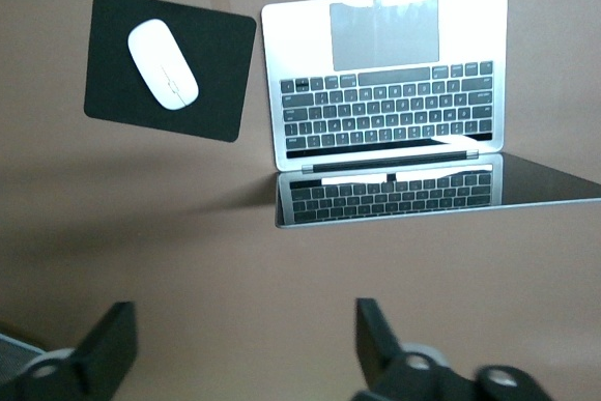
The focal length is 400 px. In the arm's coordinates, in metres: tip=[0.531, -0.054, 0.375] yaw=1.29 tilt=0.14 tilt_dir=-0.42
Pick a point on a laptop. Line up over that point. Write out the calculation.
Laptop: at (388, 82)
Going straight down, the gripper lands at: (270, 143)
Error right in the image: about 0.151 m
Error up in the image: about 0.078 m
Image right, in the arm's axes = (cos(yaw), sin(yaw)) = (cos(1.29), sin(1.29)) = (0.277, 0.961)
Image up, in the arm's axes = (-sin(yaw), cos(yaw)) = (-0.961, 0.277)
Move = error right * image right + error up * image up = 0.151 * (0.277, 0.961) + 0.078 * (-0.961, 0.277) = (-0.033, 0.167) m
New position = tip + move = (0.531, -0.054) + (-0.033, 0.167) = (0.498, 0.113) m
Length of the move = sqrt((-0.033)^2 + 0.167^2) = 0.170 m
Lined up already (within 0.02 m)? 0.170 >= 0.02, so no
